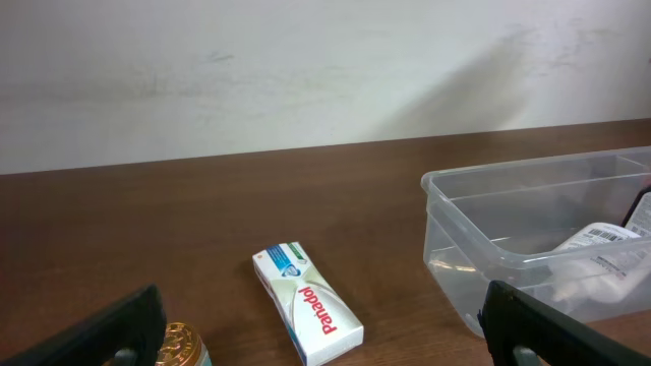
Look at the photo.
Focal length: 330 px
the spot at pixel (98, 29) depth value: 476 millimeters
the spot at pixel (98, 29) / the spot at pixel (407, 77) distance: 500 millimeters
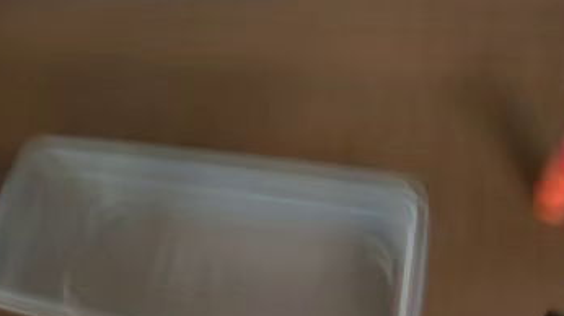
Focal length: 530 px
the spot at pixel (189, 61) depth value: 579 millimeters
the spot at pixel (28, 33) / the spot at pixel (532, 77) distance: 573 millimeters
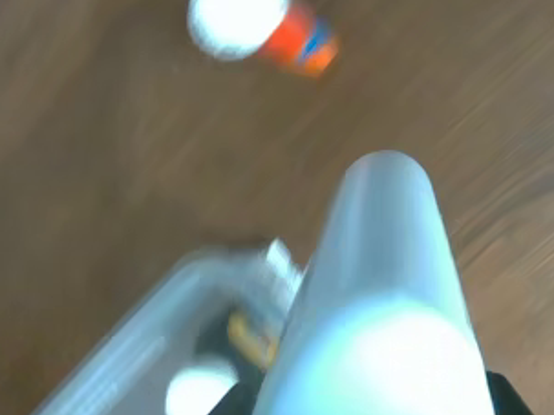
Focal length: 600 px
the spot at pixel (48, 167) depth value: 426 millimeters
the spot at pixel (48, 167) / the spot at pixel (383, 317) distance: 393 millimeters
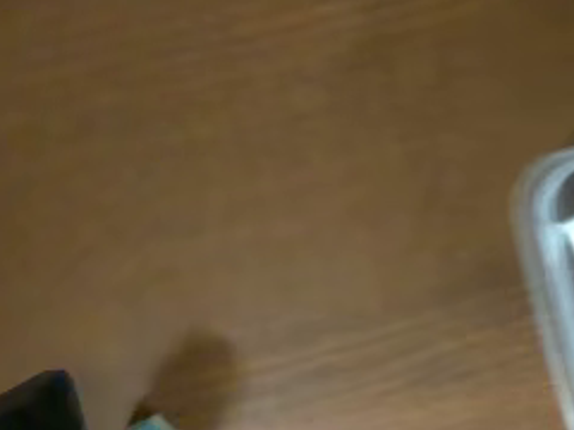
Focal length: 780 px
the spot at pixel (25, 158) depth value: 440 millimeters
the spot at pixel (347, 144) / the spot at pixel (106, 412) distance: 190 millimeters
